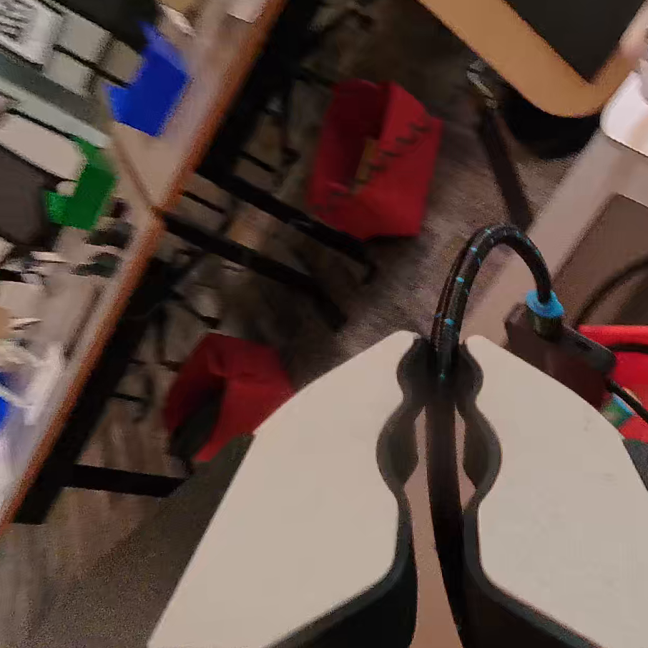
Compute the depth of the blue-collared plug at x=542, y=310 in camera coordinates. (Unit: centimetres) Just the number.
20.6
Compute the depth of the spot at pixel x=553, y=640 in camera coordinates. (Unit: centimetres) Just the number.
5.8
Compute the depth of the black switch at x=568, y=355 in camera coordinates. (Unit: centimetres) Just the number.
21.8
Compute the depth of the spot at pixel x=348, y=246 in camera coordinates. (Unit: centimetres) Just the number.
210.7
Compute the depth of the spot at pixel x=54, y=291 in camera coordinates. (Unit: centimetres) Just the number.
213.9
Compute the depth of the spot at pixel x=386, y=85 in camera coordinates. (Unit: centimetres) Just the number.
185.1
